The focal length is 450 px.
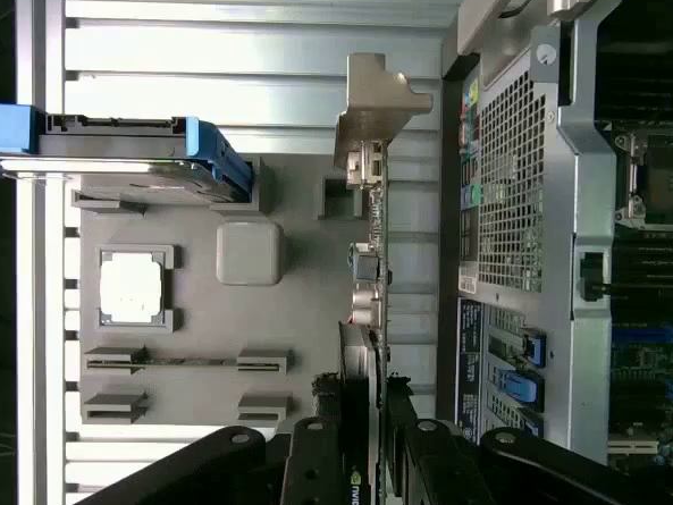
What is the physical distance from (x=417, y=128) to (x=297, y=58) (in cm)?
10.6

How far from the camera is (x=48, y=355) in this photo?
1.117 ft

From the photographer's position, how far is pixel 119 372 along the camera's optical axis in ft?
1.017

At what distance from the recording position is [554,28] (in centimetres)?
19.3

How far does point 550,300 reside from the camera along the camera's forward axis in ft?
0.643

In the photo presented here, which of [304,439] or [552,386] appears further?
[552,386]

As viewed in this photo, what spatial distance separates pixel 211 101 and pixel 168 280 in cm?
14.1

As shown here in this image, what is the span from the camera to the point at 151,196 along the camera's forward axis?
0.282 metres

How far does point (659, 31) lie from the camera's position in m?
0.307

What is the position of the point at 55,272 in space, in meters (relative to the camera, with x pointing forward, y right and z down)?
(0.340, -0.216, 0.016)

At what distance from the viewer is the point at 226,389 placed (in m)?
0.337

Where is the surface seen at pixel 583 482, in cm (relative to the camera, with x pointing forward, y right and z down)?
(8.2, 4.7, 4.3)

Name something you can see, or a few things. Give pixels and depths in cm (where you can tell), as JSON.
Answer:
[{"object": "slim green memory stick", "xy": [185, 362], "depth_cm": 32.5}, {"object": "square silver processor chip", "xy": [132, 289], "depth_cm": 32.0}, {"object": "silver bracket", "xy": [372, 115]}, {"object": "thin dark gpu", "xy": [367, 279]}, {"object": "case", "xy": [509, 167], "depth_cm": 24.5}]

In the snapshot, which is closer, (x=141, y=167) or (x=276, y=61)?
(x=141, y=167)

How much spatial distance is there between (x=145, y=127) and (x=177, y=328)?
0.186m

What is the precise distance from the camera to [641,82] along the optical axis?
0.329 meters

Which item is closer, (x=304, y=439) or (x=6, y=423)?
(x=304, y=439)

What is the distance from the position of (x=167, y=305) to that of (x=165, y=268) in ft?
0.098
